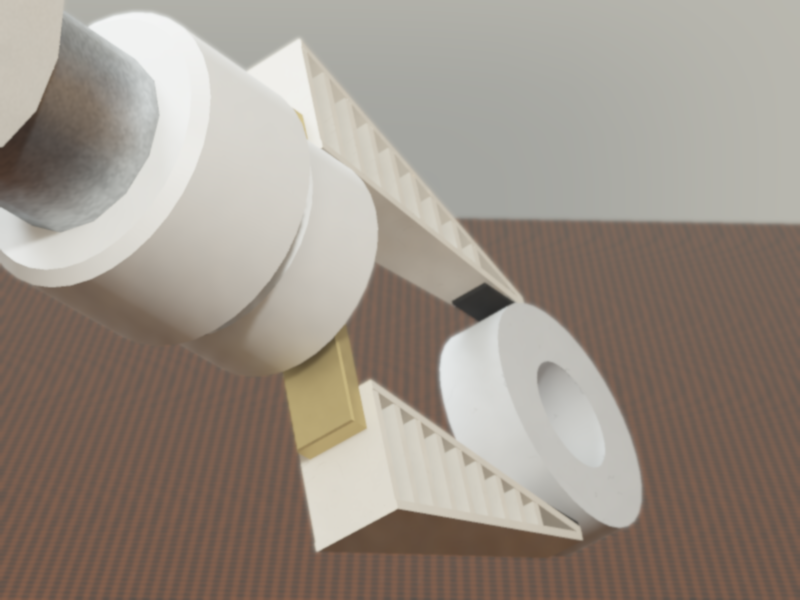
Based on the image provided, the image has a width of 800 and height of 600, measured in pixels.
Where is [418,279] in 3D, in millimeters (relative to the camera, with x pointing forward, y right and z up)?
(775, 5, 6)

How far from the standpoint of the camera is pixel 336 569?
3.039m

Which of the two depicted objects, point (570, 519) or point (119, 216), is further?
point (570, 519)

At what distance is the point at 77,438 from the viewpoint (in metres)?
3.469

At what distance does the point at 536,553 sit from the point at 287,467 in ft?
8.635

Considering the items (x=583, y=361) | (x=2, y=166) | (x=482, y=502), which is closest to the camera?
(x=2, y=166)

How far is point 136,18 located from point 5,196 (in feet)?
0.185

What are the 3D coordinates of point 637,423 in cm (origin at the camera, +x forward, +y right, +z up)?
(356.2, 29.5, -15.3)

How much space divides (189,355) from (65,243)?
320.3 cm

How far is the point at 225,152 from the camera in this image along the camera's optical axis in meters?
0.631

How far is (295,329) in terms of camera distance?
670mm

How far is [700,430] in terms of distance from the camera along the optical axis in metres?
3.538

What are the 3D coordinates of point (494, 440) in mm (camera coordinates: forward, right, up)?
(750, 25, -37)

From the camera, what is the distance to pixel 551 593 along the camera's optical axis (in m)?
2.979

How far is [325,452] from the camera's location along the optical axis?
680 millimetres

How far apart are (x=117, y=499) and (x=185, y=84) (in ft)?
8.686

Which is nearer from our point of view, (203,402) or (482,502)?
(482,502)

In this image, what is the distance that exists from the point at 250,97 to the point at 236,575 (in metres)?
2.399

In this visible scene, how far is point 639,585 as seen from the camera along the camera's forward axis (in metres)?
3.006

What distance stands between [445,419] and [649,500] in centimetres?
37.9

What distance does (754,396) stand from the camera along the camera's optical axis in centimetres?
368.3

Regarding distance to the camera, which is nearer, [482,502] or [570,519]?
[482,502]

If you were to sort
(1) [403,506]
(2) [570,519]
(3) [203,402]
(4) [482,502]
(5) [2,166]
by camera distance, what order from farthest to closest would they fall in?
(3) [203,402] > (2) [570,519] > (4) [482,502] > (1) [403,506] > (5) [2,166]
